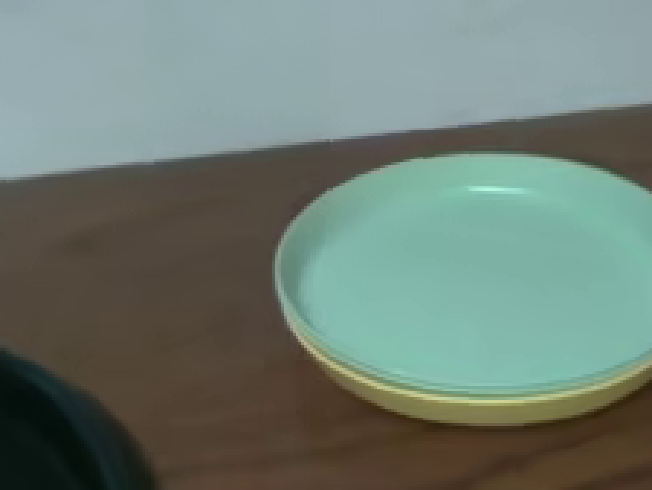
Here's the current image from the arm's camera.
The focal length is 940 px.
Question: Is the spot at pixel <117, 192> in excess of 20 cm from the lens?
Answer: Yep

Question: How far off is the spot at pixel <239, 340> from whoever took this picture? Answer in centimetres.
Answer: Maybe 43.3 cm.

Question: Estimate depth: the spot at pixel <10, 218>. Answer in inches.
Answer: Its depth is about 22.4 in.

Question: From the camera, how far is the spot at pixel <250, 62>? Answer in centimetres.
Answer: Somewhere near 59.3 cm.

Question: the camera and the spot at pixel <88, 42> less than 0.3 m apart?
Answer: Nope

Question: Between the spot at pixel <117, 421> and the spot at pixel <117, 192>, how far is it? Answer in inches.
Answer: Around 8.9 in.

